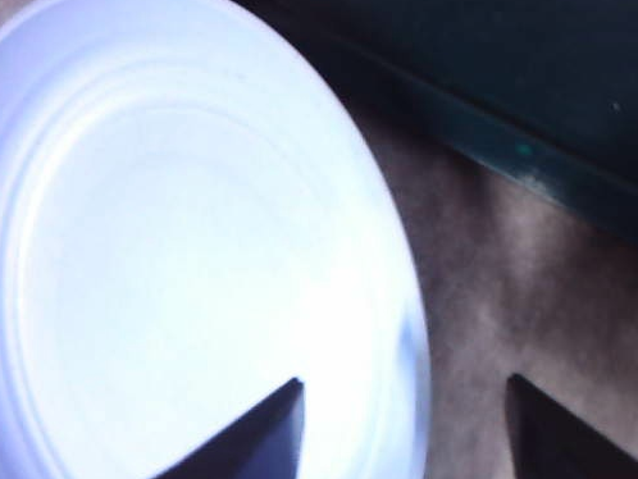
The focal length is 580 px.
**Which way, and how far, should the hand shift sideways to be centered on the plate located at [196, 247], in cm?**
Left 6.2 cm

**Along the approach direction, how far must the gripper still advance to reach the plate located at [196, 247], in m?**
~0.057 m

